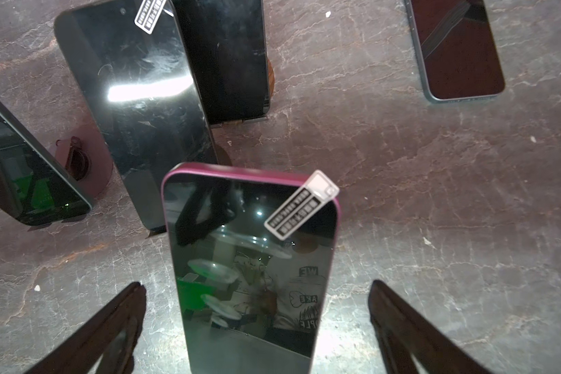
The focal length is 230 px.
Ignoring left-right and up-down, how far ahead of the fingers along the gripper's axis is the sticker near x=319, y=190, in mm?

5 millimeters more.

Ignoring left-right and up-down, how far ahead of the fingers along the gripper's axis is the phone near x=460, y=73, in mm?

180 millimeters more.

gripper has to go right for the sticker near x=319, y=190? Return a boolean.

true

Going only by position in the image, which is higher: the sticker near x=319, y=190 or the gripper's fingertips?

In the image, the sticker near x=319, y=190 appears higher than the gripper's fingertips.

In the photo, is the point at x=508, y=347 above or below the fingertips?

In the photo, the point at x=508, y=347 is below the fingertips.

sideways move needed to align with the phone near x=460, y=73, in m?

It's 0.212 meters right.

